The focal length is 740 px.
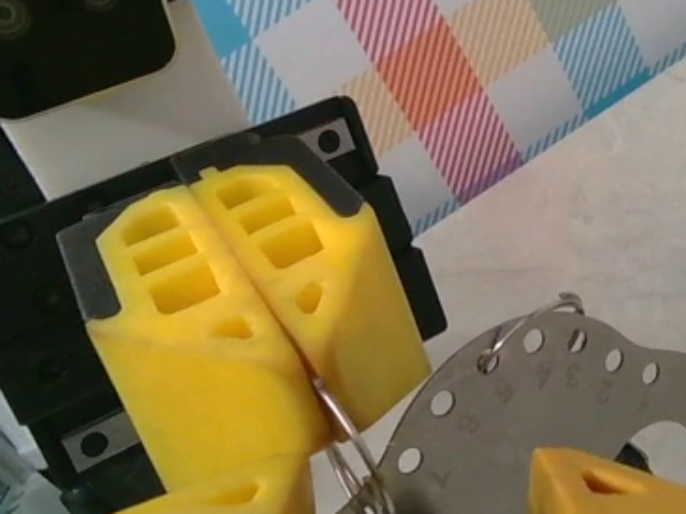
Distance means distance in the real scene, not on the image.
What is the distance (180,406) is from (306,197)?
0.043 metres

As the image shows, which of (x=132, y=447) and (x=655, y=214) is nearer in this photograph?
(x=132, y=447)

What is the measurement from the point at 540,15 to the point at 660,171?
24.6 cm

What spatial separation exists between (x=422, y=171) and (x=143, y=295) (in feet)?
2.279

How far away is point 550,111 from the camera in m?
0.795

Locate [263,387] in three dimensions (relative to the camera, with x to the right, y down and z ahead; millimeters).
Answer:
(-11, 18, 103)

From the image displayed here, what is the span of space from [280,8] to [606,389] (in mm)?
658

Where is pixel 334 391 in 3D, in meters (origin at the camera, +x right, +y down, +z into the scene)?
(-0.001, 0.018, 0.103)

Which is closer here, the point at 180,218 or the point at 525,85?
the point at 180,218

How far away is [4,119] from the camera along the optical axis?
6.06 inches

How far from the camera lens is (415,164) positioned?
2.604 ft

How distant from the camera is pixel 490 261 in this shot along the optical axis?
0.644 m

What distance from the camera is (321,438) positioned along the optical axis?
0.104 meters

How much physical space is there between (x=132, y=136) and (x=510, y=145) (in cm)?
67.6

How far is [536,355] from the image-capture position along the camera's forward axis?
11.1 cm

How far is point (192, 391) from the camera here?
0.110m

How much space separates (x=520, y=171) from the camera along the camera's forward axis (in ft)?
2.437

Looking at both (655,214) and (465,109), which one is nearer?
(655,214)

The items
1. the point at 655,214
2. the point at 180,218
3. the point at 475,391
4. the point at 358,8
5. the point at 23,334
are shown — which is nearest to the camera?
the point at 475,391

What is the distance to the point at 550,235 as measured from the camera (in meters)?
0.620

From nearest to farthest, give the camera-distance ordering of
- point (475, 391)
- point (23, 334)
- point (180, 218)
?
point (475, 391), point (180, 218), point (23, 334)

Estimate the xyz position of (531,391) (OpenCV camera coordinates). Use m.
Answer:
(0.028, 0.020, 0.110)

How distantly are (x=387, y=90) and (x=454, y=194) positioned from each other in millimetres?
144
